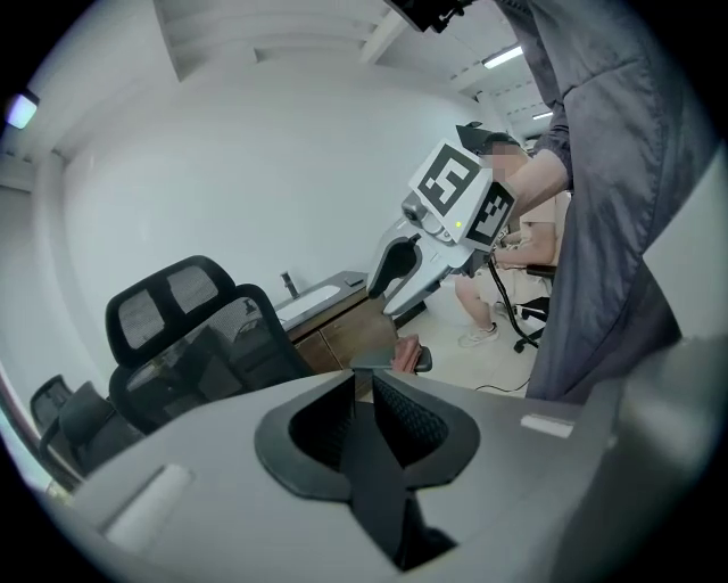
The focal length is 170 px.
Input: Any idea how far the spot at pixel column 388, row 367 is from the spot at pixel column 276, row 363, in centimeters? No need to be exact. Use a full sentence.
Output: Taking depth into account, the spot at pixel column 388, row 367 and the spot at pixel column 276, row 363 are 33 centimeters apart.
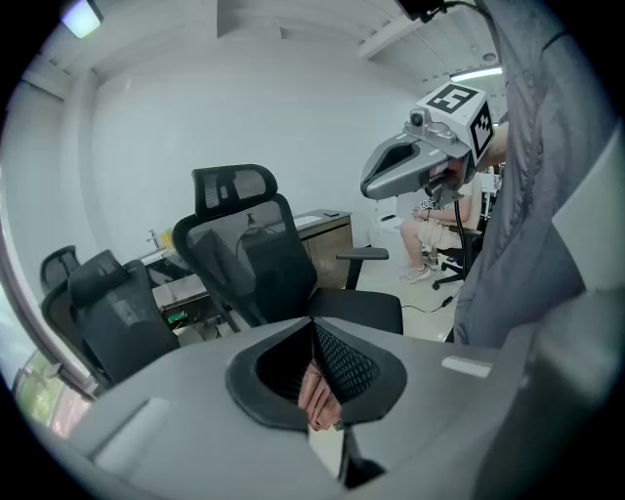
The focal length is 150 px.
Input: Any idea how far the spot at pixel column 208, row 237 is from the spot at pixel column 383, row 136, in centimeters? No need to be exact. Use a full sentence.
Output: Taking depth into account, the spot at pixel column 208, row 237 and the spot at pixel column 383, row 136 are 215 centimeters apart.
